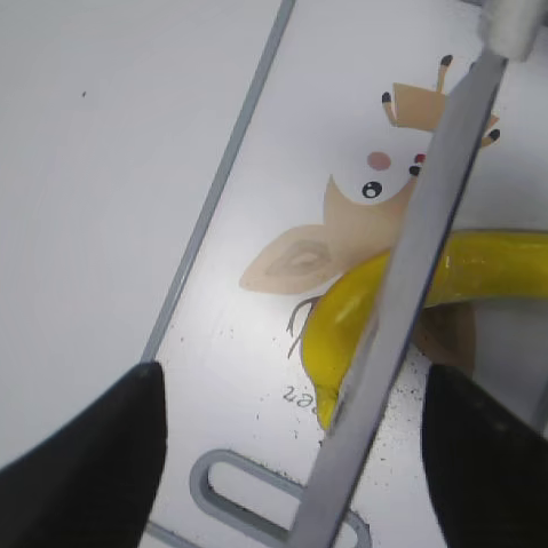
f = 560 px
Distance from the claw tips to the banana is estimated at 18.3 centimetres.
